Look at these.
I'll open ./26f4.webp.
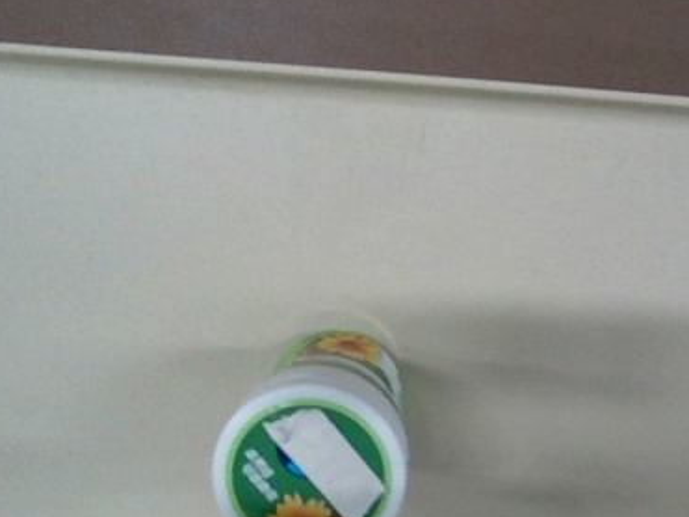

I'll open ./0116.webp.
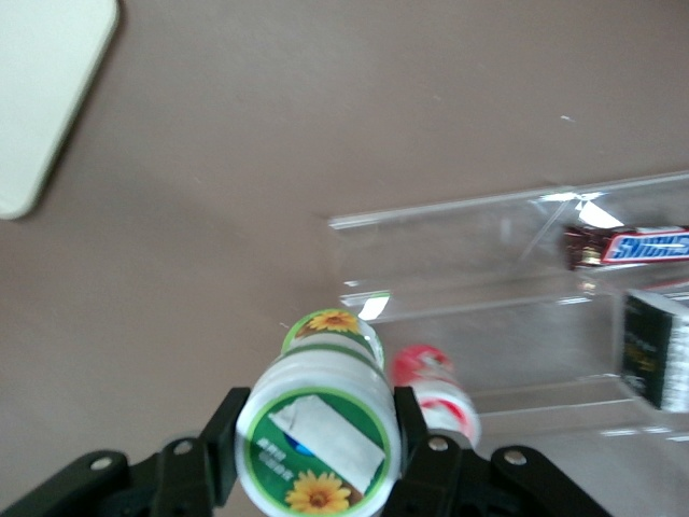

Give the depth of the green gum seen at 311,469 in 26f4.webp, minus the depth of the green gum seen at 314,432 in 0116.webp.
6.8 centimeters.
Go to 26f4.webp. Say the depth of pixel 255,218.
27.8 centimeters.
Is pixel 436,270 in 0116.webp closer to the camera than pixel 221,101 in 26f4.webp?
No.
